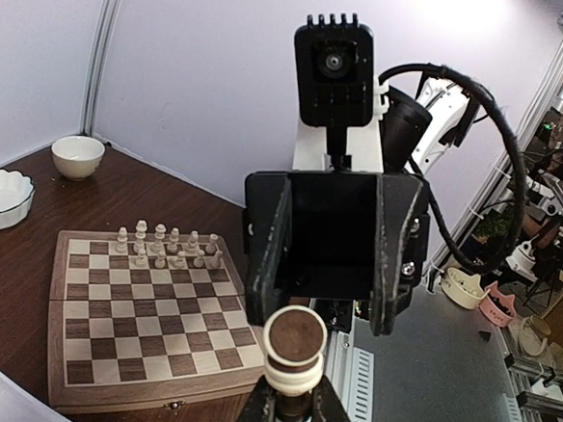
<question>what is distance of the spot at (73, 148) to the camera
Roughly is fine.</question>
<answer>60 cm</answer>
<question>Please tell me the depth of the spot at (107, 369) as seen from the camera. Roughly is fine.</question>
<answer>30 cm</answer>
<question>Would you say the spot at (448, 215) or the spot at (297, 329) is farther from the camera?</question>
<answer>The spot at (448, 215)</answer>
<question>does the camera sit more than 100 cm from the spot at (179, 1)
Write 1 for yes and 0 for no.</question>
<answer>0</answer>
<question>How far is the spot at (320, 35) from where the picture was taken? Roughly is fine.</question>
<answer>13 cm</answer>
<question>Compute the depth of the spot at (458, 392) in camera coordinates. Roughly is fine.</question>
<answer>46 cm</answer>
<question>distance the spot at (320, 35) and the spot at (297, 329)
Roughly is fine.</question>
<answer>12 cm</answer>
